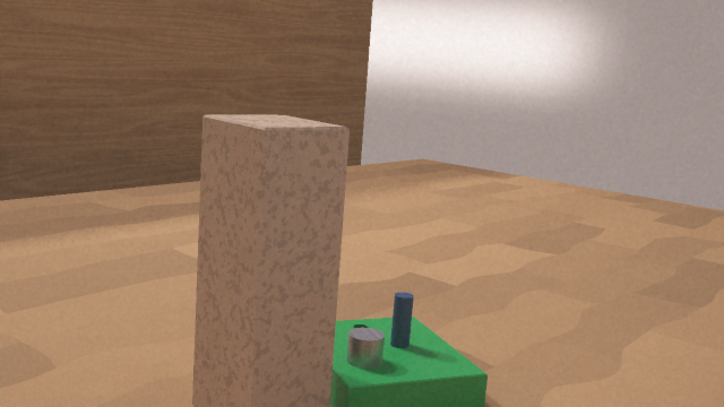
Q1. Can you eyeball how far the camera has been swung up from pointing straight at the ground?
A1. About 79°.

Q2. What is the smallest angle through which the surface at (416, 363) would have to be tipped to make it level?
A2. About 0°.

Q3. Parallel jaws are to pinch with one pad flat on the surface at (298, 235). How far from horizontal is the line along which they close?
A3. About 0°.

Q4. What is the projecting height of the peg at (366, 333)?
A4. About 1 cm.

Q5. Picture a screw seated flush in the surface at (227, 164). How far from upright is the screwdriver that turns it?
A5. About 90°.

